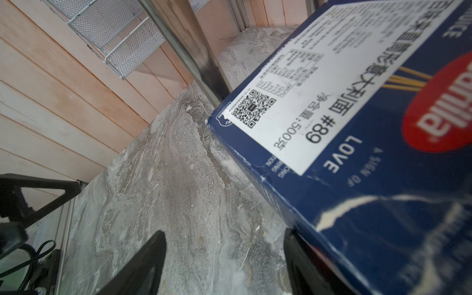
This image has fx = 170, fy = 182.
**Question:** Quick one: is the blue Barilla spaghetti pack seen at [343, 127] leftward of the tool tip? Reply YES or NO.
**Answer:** NO.

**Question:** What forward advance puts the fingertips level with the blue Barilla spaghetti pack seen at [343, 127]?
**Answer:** About 0.7 cm.

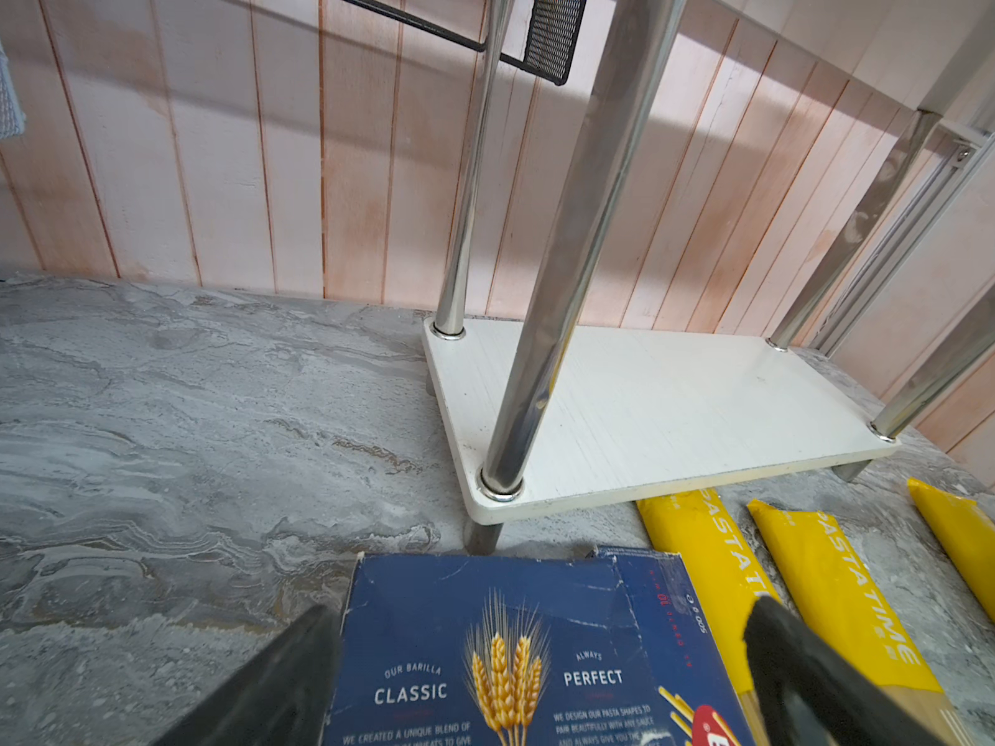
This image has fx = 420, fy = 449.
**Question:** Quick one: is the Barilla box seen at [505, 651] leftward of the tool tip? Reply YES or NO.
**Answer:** YES.

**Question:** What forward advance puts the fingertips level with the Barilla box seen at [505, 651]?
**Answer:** About 5.0 cm.

